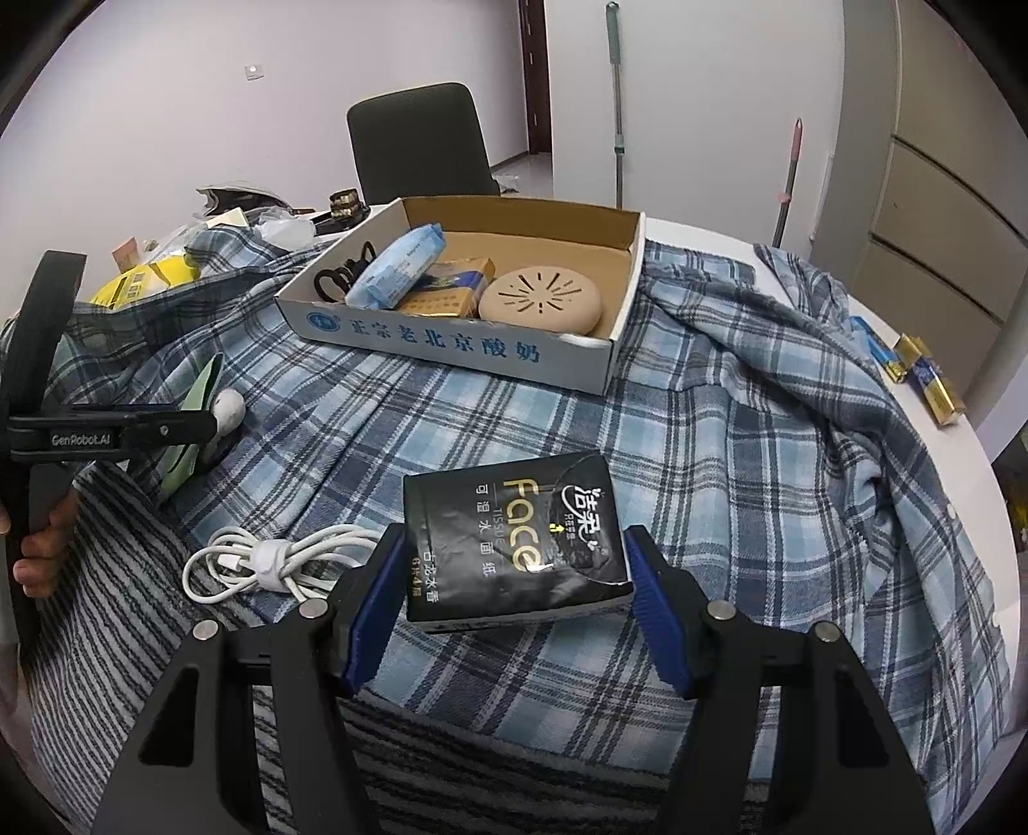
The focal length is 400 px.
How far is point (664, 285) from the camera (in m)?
0.278
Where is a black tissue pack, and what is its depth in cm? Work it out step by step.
Position in the image: (514, 546)
Edges: (410, 557), (619, 527)
Size in the image = sqrt((619 - 410)^2 + (557 - 527)^2) = 211 px
Actual size: about 5.9 cm
Depth = focal length * actual size / size in the image = 400 * 5.9 / 211 = 11.2 cm
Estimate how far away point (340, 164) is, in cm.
165.5
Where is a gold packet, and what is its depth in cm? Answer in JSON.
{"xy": [443, 290], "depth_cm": 25.1}
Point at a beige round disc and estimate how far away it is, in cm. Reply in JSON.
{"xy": [542, 303], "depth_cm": 24.4}
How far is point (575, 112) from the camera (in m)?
0.991
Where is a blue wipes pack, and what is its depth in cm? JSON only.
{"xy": [398, 264], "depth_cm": 23.5}
